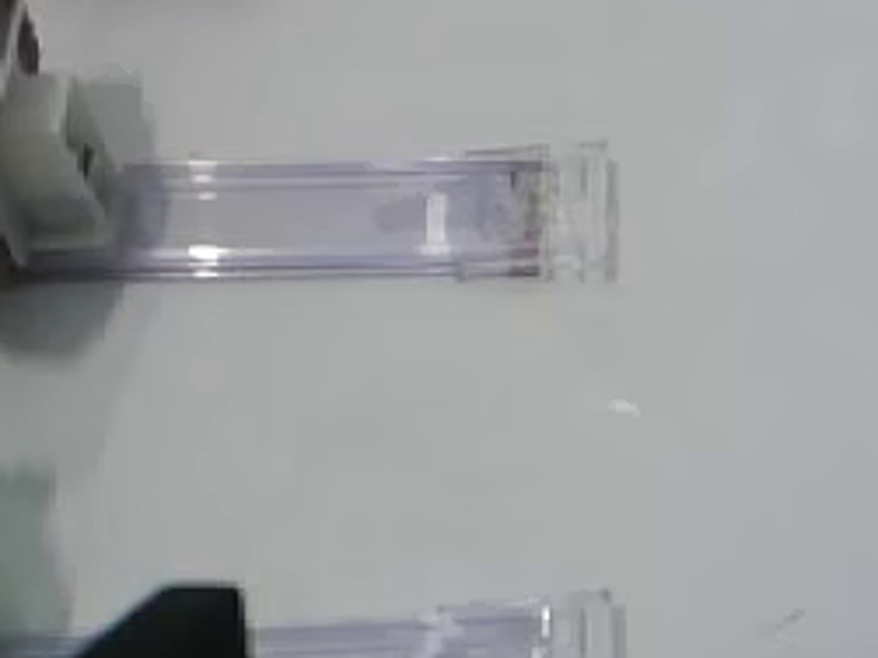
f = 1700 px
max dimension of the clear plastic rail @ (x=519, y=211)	0.122 m.
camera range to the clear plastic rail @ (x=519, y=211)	0.419 m.
